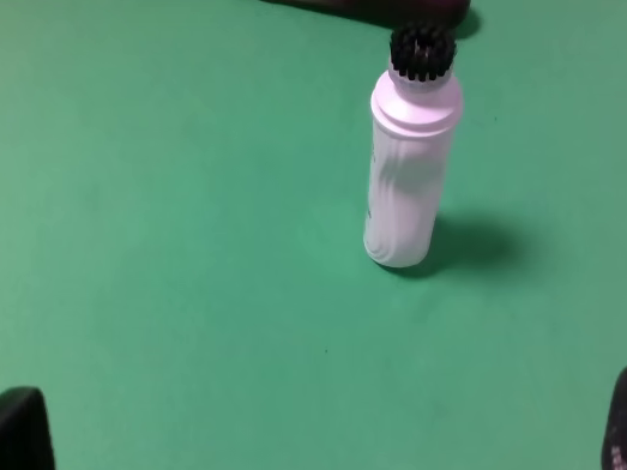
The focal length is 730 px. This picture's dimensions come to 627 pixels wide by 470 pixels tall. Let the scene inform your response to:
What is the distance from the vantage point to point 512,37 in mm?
505

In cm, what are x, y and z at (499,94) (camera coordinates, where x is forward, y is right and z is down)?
(47.9, 12.0, -9.1)

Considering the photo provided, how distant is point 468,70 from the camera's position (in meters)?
0.489

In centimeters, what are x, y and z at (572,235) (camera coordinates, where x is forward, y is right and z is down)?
(42.1, 14.7, 0.0)

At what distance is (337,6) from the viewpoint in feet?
1.640

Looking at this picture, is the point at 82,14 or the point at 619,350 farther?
the point at 82,14

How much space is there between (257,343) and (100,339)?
3.28 inches

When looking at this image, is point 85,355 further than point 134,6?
No

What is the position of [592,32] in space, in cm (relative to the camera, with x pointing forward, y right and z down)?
(50.5, 18.8, -13.6)

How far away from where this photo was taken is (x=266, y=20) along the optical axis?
1.678 feet

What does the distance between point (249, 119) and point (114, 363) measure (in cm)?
17.9

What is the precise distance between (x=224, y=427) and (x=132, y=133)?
0.203 m

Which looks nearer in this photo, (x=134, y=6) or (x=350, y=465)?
(x=350, y=465)

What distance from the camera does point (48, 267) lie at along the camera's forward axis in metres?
0.409

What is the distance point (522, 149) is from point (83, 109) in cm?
27.8

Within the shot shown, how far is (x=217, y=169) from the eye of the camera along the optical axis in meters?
0.446

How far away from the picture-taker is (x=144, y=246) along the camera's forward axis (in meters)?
0.417

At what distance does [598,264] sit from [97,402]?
0.277 meters

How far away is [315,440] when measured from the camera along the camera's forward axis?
349 millimetres

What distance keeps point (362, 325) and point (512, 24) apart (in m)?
0.253

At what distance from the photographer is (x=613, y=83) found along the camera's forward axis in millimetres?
482
